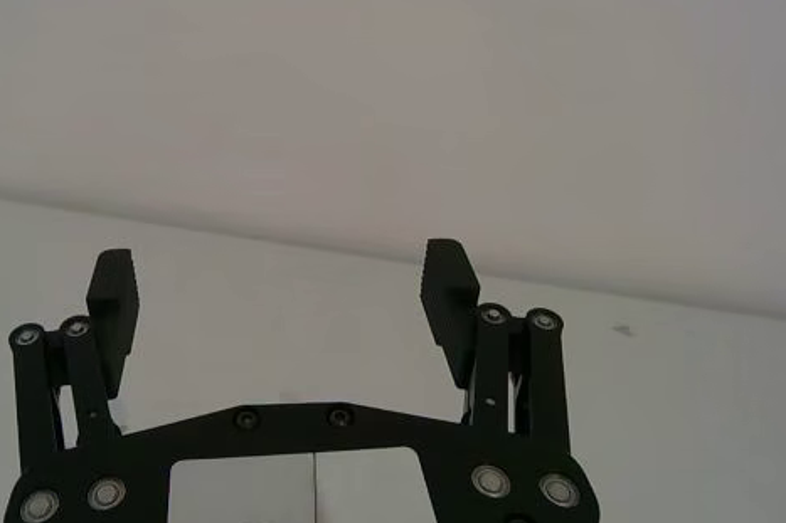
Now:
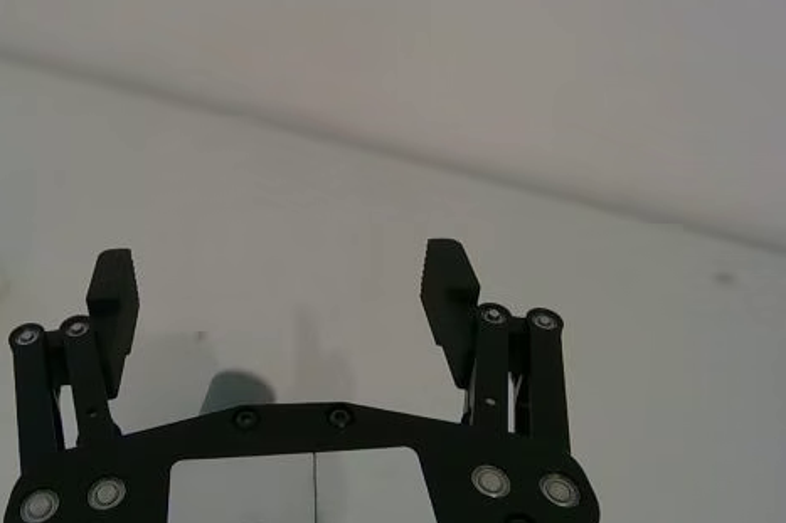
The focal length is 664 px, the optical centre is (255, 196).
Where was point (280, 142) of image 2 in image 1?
[222, 196]
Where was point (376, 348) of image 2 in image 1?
[318, 384]
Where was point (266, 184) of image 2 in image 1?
[209, 236]
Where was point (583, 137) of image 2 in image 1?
[505, 175]
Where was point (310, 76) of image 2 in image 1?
[247, 132]
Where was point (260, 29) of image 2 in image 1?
[196, 89]
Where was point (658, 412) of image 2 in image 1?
[594, 429]
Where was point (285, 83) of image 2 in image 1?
[224, 139]
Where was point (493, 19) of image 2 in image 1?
[412, 69]
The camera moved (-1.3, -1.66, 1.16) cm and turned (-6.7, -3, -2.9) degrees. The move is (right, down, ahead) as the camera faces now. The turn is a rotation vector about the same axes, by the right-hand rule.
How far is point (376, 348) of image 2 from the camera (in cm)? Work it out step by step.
Same point in image 1: (318, 384)
Lens distortion: small
With the camera's turn undone = (318, 384) rotated by (6.7, 3, 2.9) degrees = (344, 307)
Shift in y = 307 - 348 = -41 px
Pixels from centre = 307 - 196 = 111 px
Depth = (focal length × move down - pixels from centre × move ahead) / shift = (664 × (-1.66) - 111 × 1.16) / (-41) = (-1102.24 - 128.76) / (-41) = -1231 / (-41) = 30.0 cm
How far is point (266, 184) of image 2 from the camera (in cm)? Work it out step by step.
Same point in image 1: (209, 236)
Lens distortion: small
With the camera's turn undone = (209, 236) rotated by (6.7, 3, 2.9) degrees = (244, 157)
Shift in y = 157 - 184 = -27 px
Pixels from centre = 157 - 196 = -39 px
Depth = (focal length × move down - pixels from centre × move ahead) / shift = (664 × (-1.66) - (-39) × 1.16) / (-27) = (-1102.24 - (-45.24)) / (-27) = -1057 / (-27) = 39.1 cm
